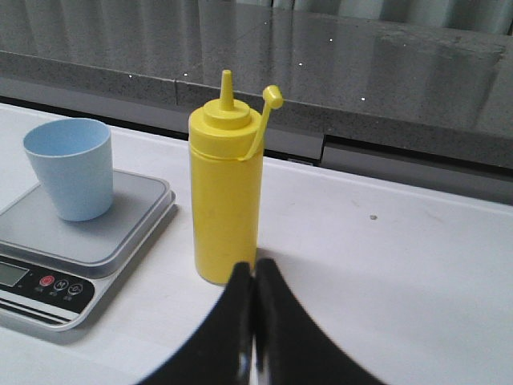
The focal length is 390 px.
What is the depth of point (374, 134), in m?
0.519
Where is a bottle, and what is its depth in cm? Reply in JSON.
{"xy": [227, 130], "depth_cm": 30.1}
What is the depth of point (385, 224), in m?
0.478
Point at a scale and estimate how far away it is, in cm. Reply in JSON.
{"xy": [59, 265], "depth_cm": 36.4}
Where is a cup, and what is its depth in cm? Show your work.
Position in the image: (82, 192)
Endpoints: (65, 118), (72, 221)
Size in pixels = √((72 − 65)² + (221 − 118)²) = 103 px
Actual size ≈ 10.2 cm
Depth = focal length × actual size ÷ size in pixels = 390 × 10.2 ÷ 103 = 38.6 cm
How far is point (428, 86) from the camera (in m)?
0.608
